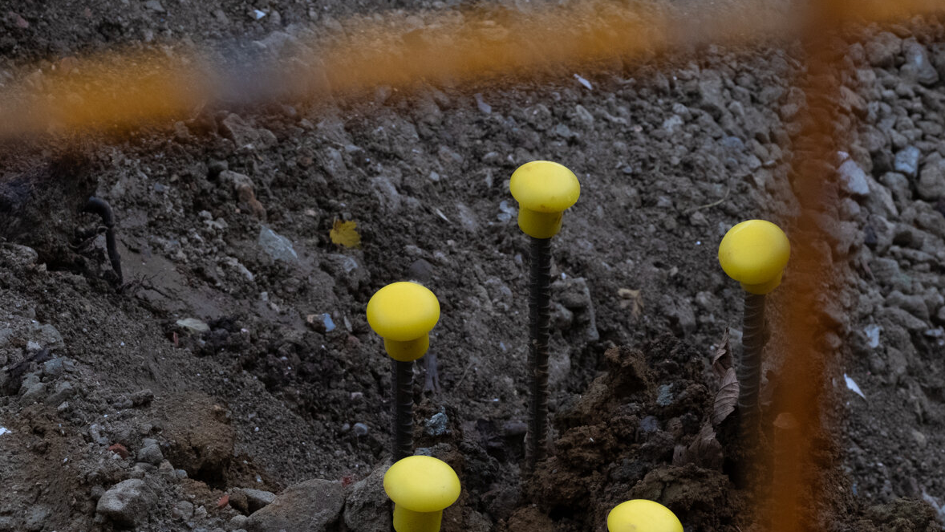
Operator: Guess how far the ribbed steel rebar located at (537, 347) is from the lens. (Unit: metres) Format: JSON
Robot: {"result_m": 1.35}
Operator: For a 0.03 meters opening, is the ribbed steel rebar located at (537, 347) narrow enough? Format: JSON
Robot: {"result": true}
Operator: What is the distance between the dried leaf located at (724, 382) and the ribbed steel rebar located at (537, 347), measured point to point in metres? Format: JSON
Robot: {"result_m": 0.15}
